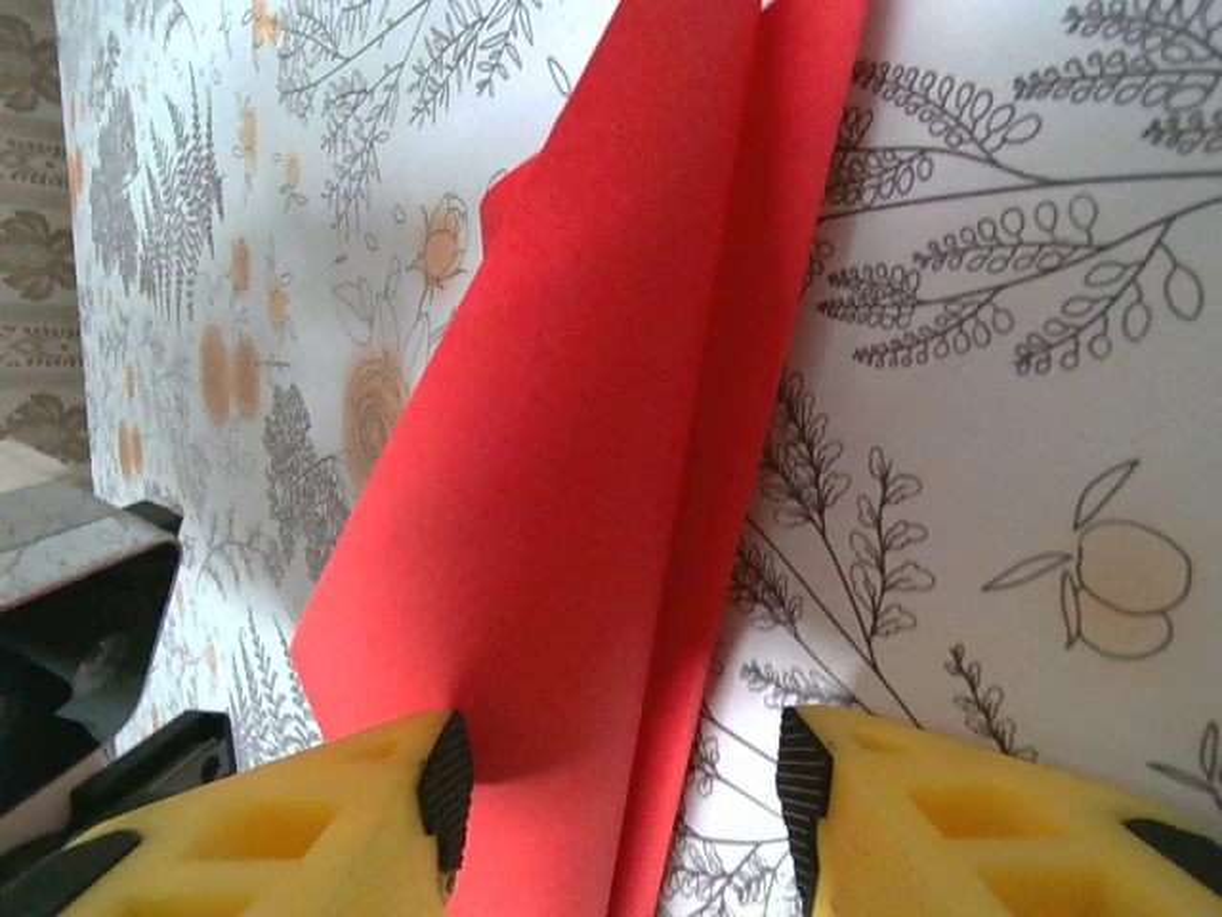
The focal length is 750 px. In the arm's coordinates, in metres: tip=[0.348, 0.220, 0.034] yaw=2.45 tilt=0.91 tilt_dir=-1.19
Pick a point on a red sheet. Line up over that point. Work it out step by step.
Red sheet: pixel (527, 572)
Spot straight below the gripper: (736, 698)
Gap right in the picture ≈ -0.011 m
Gap up in the picture ≈ 0.021 m
Picture right, in the arm's axes = (cos(yaw), sin(yaw)) = (cos(2.45), sin(2.45)) = (-0.770, 0.638)
Picture up, in the arm's axes = (-sin(yaw), cos(yaw)) = (-0.638, -0.770)
Move = gap right · picture right + gap up · picture up = -0.011 · (-0.770, 0.638) + 0.021 · (-0.638, -0.770) = (-0.005, -0.023) m
Target = tip + move = (0.348, 0.220) + (-0.005, -0.023) = (0.343, 0.197) m
Distance to move = √((-0.005)² + (-0.023)²) = 0.024 m
Lined up already (within 0.02 m)? 0.024 ≥ 0.02, so no
